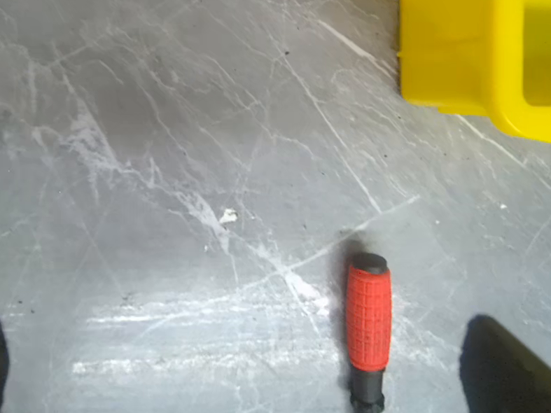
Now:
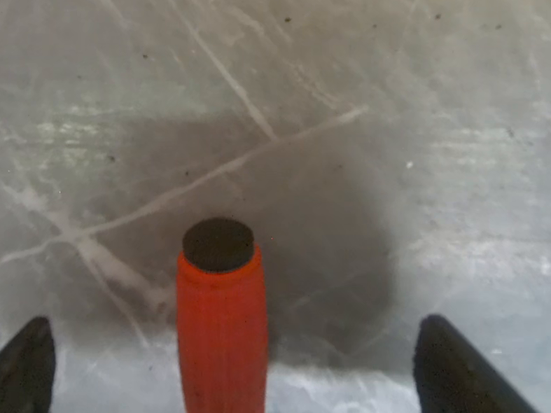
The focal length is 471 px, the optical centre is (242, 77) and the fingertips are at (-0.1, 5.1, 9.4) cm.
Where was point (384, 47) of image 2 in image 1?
[425, 167]
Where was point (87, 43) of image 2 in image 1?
[295, 167]
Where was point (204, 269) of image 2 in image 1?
[370, 274]
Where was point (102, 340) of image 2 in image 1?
[294, 330]
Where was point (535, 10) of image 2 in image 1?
[480, 151]
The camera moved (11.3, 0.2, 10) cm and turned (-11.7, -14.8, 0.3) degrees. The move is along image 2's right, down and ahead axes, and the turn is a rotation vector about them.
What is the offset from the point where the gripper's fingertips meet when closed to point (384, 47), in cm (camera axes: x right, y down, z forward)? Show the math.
In image 1: (425, 167)
Lens distortion: small
With the camera's turn undone = (425, 167) rotated by (11.7, 14.8, -0.3) degrees = (580, 74)
Disparity in x = 580 - 384 = 196 px
Pixels from centre = 580 - 242 = 338 px
Depth = (focal length * move right - pixels from centre * move ahead) / disparity = (471 * 11.3 - 338 * 10) / 196 = (5322.3 - 3380) / 196 = 1942.3 / 196 = 9.9 cm
Right of the camera = (x - centre x) * depth / focal length = (384 - 242) * 9.9 / 471 = 3.0 cm
Down from the camera = (y - centre y) * depth / focal length = (47 - 77) * 9.9 / 471 = -0.6 cm
Offset = (right, down, depth) - fingertips = (3.0, -0.6, 9.9) - (-0.1, 5.1, 9.4) = (3.1, -5.7, 0.5) cm
Between the fingers? no
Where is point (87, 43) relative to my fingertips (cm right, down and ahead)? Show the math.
In image 1: (295, 167)
Lens distortion: small
With the camera's turn undone = (295, 167) rotated by (11.7, 14.8, -0.3) degrees = (423, 71)
Disparity in x = 423 - 87 = 336 px
Pixels from centre = 423 - 242 = 181 px
Depth = (focal length * move right - pixels from centre * move ahead) / disparity = (471 * 11.3 - 181 * 10) / 336 = (5322.3 - 1810) / 336 = 3512.3 / 336 = 10.5 cm
Right of the camera = (x - centre x) * depth / focal length = (87 - 242) * 10.5 / 471 = -3.5 cm
Down from the camera = (y - centre y) * depth / focal length = (43 - 77) * 10.5 / 471 = -0.8 cm
Offset = (right, down, depth) - fingertips = (-3.5, -0.8, 10.5) - (-0.1, 5.1, 9.4) = (-3.4, -5.9, 1.1) cm
Between the fingers? no
